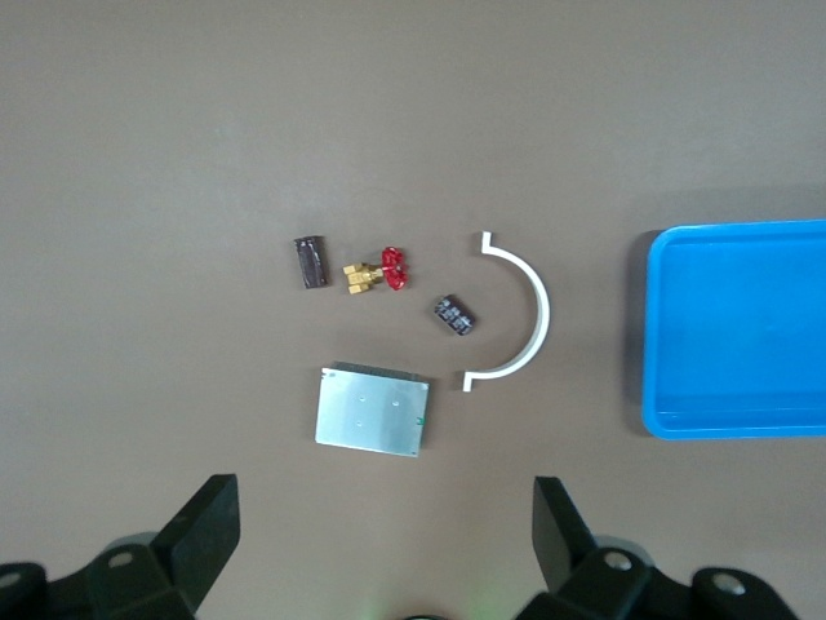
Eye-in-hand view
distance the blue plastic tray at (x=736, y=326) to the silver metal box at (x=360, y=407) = 18.9 in.
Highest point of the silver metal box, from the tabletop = 1.5 in.
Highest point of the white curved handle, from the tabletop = 1.0 in.
